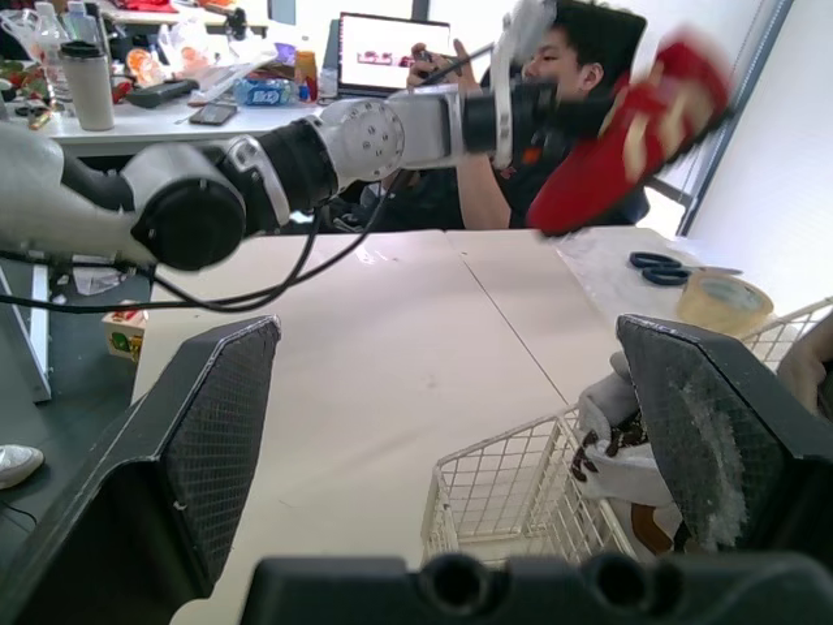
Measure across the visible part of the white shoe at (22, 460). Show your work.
Actual span ≈ 7.9 cm
Edge pixels: (22, 445), (22, 481)
Span in pixels = 481 - 445 = 36 px
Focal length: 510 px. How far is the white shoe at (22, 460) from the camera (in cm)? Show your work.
Depth = focal length · actual span / span in pixels = 510 · 7.9 / 36 = 111.9 cm
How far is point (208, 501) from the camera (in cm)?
6.9
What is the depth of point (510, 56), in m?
0.357
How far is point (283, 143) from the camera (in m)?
0.338
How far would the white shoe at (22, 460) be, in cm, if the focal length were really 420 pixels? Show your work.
Depth = focal length · actual span / span in pixels = 420 · 7.9 / 36 = 92.2 cm
